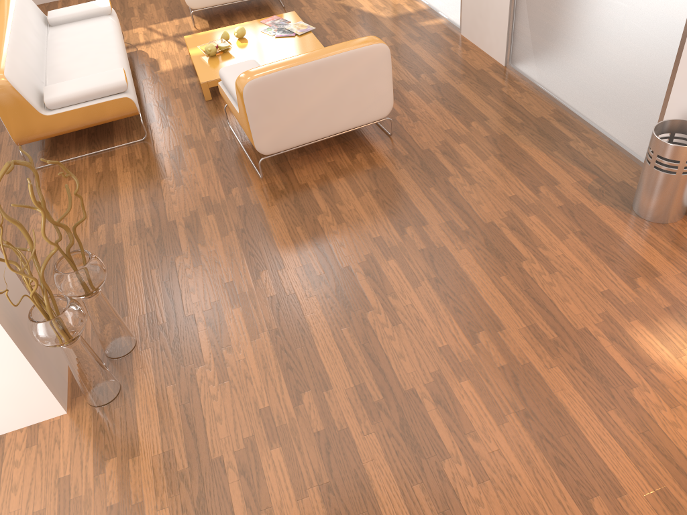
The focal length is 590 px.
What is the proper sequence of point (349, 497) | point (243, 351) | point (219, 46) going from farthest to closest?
1. point (219, 46)
2. point (243, 351)
3. point (349, 497)

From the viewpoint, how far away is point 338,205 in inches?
133

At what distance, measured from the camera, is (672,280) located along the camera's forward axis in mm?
2701

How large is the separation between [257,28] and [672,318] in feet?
13.1

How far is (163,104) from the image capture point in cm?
456

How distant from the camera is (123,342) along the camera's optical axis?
2672mm

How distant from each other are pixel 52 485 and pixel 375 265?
1675mm

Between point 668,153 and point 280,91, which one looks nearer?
point 668,153

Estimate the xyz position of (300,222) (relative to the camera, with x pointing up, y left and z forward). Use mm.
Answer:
(196, 240, 3305)

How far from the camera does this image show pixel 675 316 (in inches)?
100

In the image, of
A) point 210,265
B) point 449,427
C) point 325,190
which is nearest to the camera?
point 449,427

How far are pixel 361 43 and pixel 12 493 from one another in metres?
2.76

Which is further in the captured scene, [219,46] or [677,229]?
[219,46]

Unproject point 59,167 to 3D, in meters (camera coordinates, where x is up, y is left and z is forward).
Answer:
(0.61, 1.92, 4.02)

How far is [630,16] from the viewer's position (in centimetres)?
311

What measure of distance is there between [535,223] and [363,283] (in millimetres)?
968

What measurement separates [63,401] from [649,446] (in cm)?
231

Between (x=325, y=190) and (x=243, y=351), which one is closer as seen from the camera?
(x=243, y=351)

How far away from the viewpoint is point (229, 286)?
2.98 metres

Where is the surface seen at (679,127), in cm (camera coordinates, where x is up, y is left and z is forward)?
(63, -162, 288)

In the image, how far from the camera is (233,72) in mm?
3827

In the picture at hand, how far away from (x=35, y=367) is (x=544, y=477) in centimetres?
196

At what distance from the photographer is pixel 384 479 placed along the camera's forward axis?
215cm
